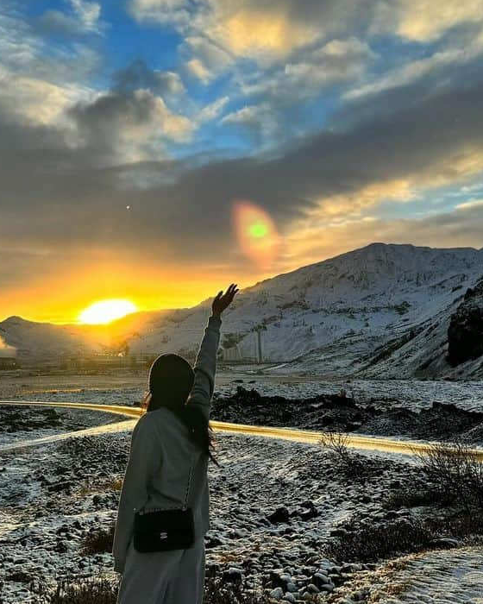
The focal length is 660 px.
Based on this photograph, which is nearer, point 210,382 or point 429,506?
point 210,382

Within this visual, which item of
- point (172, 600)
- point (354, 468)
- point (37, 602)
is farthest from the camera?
point (354, 468)

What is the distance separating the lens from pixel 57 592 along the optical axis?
9.20 metres

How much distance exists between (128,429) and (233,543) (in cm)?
2246

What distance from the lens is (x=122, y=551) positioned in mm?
4775

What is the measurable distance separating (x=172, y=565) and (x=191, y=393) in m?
1.32

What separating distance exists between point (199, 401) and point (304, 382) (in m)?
64.5

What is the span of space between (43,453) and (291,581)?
20240mm

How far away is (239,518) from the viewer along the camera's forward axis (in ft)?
55.6

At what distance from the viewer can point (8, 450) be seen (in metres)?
29.1

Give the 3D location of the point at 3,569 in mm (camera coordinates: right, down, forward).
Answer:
(-4470, 5037, 11777)

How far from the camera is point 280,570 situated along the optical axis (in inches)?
447

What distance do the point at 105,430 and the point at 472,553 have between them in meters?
26.5

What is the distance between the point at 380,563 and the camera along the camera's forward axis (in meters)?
11.8

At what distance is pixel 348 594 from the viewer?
9828 mm

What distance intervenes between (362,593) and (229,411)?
36544mm

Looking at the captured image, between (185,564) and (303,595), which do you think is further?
(303,595)

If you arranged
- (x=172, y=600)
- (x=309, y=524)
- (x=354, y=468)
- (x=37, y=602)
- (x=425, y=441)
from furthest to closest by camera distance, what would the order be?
(x=425, y=441), (x=354, y=468), (x=309, y=524), (x=37, y=602), (x=172, y=600)

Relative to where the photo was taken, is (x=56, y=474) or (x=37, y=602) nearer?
(x=37, y=602)

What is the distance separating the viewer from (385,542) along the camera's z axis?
13129 mm

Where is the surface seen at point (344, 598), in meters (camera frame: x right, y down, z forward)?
(1.47, 4.32, 9.60)

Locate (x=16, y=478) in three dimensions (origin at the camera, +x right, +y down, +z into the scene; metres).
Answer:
(-7.89, 6.22, 22.17)

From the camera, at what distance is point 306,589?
1017 cm
